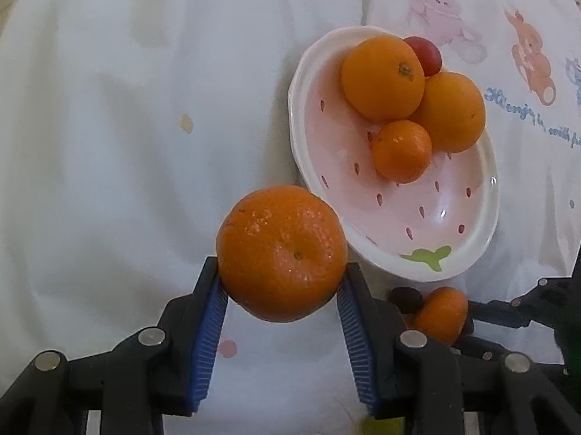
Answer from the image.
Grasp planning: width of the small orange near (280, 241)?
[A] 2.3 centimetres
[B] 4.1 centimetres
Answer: [B] 4.1 centimetres
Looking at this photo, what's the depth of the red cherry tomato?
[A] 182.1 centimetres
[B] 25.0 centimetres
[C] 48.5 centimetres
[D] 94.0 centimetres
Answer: [B] 25.0 centimetres
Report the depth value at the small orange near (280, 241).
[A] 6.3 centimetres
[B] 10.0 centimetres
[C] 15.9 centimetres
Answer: [B] 10.0 centimetres
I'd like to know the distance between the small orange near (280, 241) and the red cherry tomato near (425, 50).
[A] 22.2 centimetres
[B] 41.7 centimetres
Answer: [A] 22.2 centimetres
